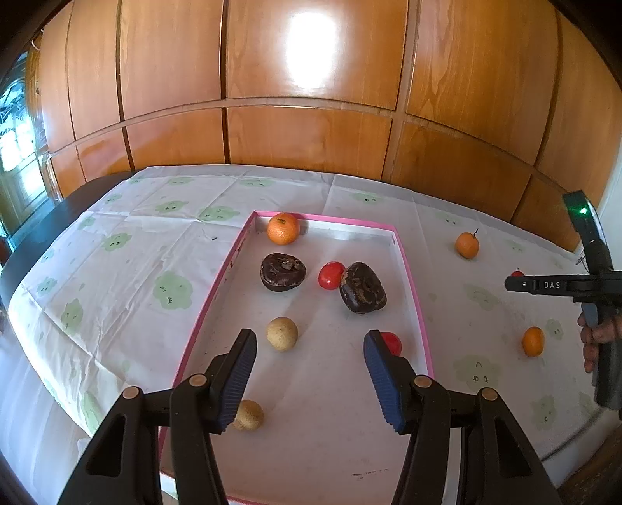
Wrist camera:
- How far away from the viewer does point (104, 285) sit?
- 0.232 m.
- What's the camera depth reading for point (454, 178)?
- 0.444 m.
- Who is nearer to the camera, point (295, 230) or point (187, 390)?
- Point (187, 390).
- Let me know the depth of point (167, 309).
- 0.219 m.
- What's the camera's distance to point (333, 385)?
- 0.176 m.
- Find the depth of point (376, 167).
- 0.476 m.
- Point (187, 390) and point (295, 230): distance?
- 0.232 m.
